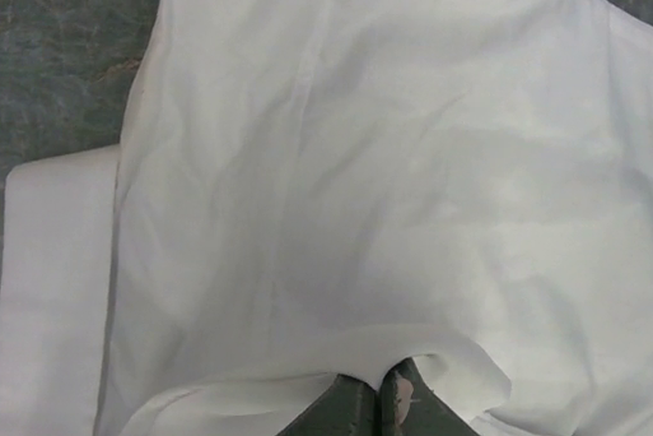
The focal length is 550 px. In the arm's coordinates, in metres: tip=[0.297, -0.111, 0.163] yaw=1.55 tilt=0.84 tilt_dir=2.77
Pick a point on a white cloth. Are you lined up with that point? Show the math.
White cloth: at (455, 172)
Going straight down, the gripper lands at: (279, 289)
Error right in the picture ≈ 0.102 m
Error up in the picture ≈ 0.063 m
Picture right, in the arm's axes = (cos(yaw), sin(yaw)) = (cos(1.55), sin(1.55)) = (0.021, 1.000)
Picture up, in the arm's axes = (-sin(yaw), cos(yaw)) = (-1.000, 0.021)
Move = error right × picture right + error up × picture up = 0.102 × (0.021, 1.000) + 0.063 × (-1.000, 0.021) = (-0.061, 0.103) m
Target = tip + move = (0.297, -0.111) + (-0.061, 0.103) = (0.236, -0.008) m
Length of the move = √((-0.061)² + 0.103²) = 0.120 m
Lined up (within 0.02 m)? 0.120 ≥ 0.02, so no
